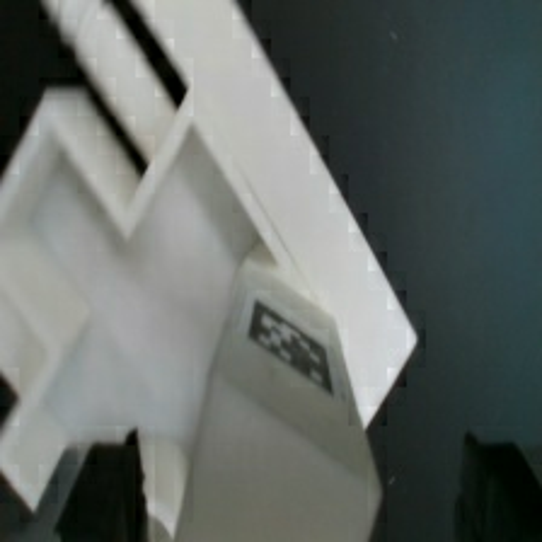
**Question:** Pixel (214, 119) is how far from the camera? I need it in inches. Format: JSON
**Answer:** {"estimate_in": 4.9}

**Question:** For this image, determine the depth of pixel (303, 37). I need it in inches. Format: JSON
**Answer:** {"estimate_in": 5.9}

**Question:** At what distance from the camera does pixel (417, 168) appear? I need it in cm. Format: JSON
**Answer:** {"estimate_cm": 16.2}

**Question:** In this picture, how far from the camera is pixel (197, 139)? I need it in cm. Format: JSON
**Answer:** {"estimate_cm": 15.2}

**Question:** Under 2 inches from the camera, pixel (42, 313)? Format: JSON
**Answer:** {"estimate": false}

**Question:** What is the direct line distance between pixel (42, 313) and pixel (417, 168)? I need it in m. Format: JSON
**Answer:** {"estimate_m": 0.148}

